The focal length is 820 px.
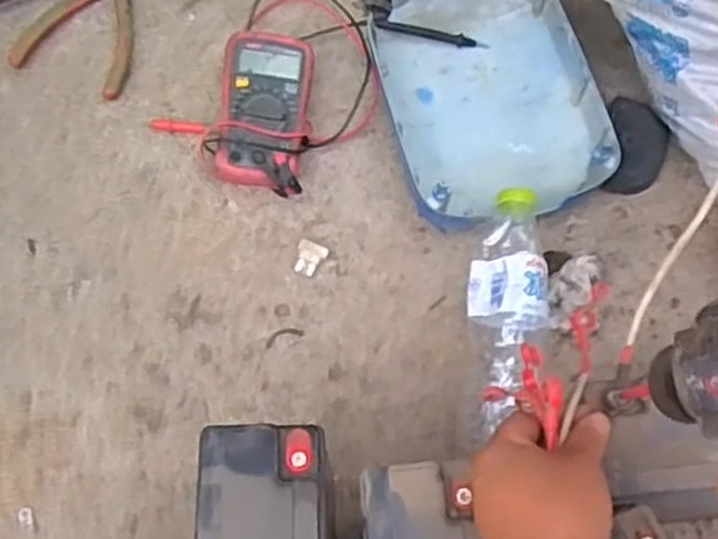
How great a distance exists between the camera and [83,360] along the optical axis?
0.678m

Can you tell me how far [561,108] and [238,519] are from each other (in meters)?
0.474

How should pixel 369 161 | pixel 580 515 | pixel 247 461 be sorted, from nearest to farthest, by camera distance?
1. pixel 580 515
2. pixel 247 461
3. pixel 369 161

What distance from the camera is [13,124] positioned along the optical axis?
2.450 feet

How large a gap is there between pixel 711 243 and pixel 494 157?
20.6 cm

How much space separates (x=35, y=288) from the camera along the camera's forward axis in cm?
69.7

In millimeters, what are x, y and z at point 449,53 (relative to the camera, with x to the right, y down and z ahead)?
(86, -205, 769)

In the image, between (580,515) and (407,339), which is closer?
(580,515)

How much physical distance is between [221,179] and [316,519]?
1.164ft

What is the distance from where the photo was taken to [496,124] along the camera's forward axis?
0.750m

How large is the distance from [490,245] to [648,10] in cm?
22.7

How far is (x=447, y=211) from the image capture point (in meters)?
0.681

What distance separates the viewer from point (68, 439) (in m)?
0.660

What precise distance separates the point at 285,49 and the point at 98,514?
418 mm

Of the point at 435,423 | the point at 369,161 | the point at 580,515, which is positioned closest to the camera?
the point at 580,515

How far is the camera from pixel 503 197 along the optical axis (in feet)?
2.169

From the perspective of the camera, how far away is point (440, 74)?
0.766m

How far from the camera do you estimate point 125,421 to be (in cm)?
66.2

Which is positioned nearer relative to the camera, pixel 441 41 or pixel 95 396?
pixel 95 396

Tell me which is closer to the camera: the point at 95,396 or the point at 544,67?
the point at 95,396

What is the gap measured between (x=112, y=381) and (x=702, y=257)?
1.689 ft

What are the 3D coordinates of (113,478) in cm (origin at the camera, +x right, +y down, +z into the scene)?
(-19.3, 16.4, 65.0)

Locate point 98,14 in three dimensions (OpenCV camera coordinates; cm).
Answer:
(-24.6, -24.1, 77.5)
